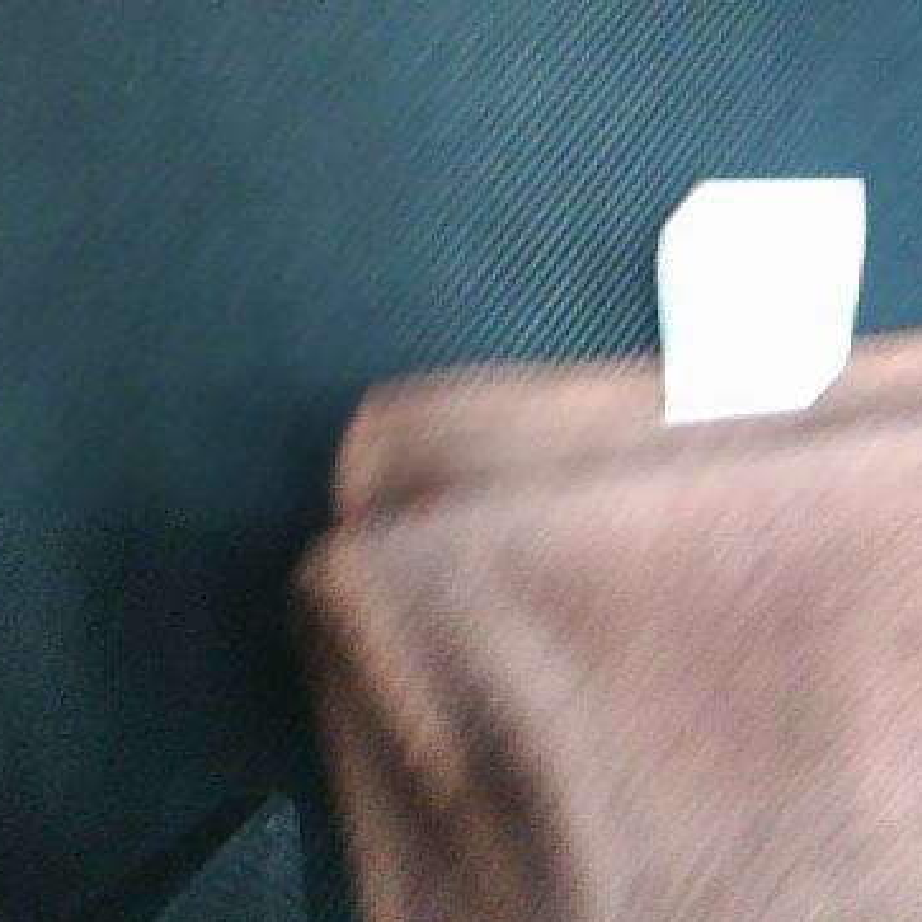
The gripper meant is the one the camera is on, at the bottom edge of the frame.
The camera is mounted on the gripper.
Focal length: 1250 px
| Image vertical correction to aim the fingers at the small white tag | up |
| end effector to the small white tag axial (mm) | 102 |
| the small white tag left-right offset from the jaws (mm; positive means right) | +19 |
